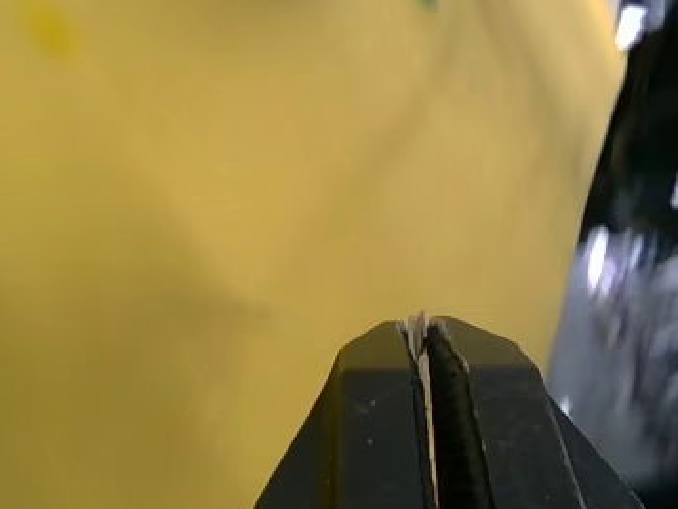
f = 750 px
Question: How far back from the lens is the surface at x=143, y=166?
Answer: Somewhere near 142 mm.

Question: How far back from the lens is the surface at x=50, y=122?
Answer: Somewhere near 128 mm.

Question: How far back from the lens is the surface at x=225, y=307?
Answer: Somewhere near 148 mm.

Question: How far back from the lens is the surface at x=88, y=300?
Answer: Somewhere near 123 mm.

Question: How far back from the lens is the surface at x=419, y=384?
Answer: Somewhere near 77 mm.

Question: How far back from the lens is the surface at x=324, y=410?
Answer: Somewhere near 74 mm.

